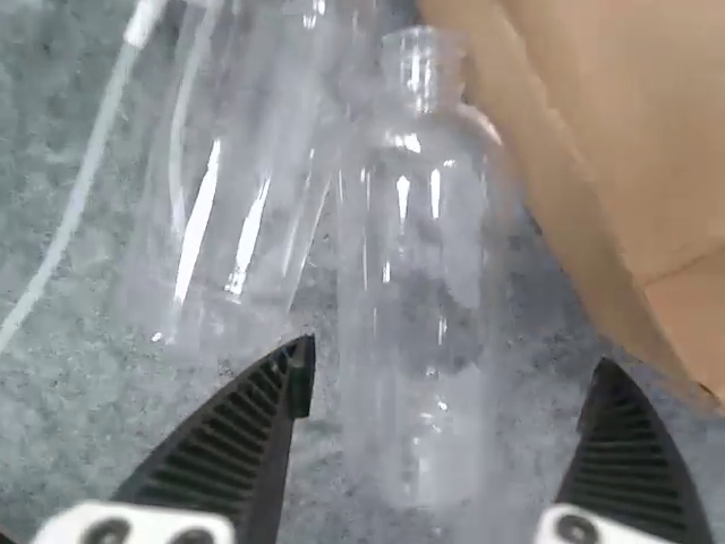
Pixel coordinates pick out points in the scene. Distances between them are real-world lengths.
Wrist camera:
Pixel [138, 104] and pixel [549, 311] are 138 millimetres apart.
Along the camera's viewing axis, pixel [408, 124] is 151 millimetres out.
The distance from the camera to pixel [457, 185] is 153 millimetres.
